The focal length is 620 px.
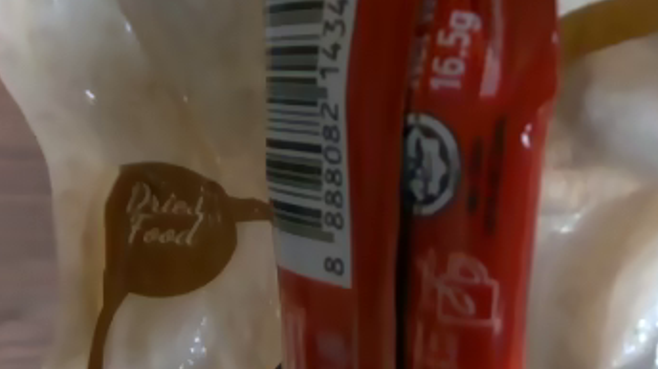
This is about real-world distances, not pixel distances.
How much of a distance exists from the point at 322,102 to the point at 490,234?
2.1cm

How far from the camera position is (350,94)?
0.062 m

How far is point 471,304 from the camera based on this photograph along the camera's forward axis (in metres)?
0.060

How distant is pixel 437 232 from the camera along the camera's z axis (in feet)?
0.201

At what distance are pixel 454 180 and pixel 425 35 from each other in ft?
0.048

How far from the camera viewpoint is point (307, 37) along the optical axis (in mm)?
63

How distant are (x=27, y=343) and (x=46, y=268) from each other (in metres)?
0.047

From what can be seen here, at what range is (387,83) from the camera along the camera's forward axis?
0.061 meters

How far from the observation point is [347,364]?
6.4 centimetres

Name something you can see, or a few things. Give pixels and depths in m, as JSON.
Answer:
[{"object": "red packet", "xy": [406, 215], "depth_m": 0.063}]

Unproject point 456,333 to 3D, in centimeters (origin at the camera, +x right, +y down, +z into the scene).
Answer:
(1.3, 1.5, 6.0)

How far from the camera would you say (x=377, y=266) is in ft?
0.205

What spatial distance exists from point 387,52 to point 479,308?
27 mm

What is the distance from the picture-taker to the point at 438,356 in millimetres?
61

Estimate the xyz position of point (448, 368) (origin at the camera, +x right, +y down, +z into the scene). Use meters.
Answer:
(0.012, 0.018, 0.060)
